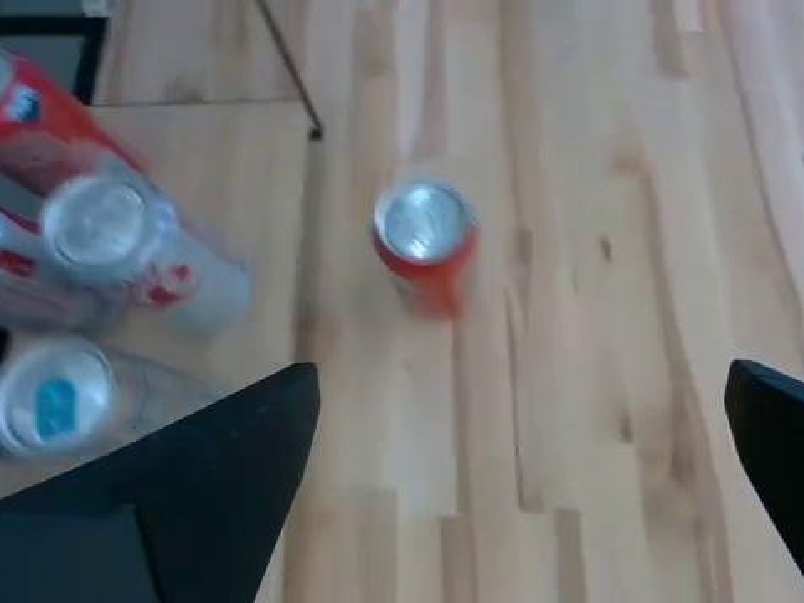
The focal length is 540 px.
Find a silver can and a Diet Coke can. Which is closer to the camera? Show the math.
Silver can: at (84, 396), depth ≈ 24.2 cm
Diet Coke can: at (124, 242), depth ≈ 27.6 cm
Compare the depths: 24.2 < 27.6
Closer to the camera: silver can
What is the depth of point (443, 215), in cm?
31.9
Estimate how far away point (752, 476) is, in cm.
9.8
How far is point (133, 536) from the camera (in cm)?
5.8
